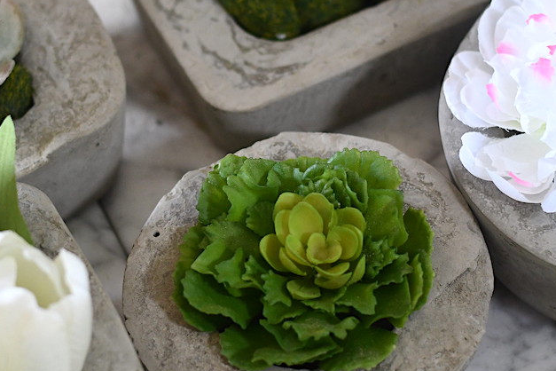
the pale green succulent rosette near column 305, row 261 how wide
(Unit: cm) 10.1 centimetres.
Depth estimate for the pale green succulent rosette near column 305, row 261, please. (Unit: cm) 55.6 centimetres.
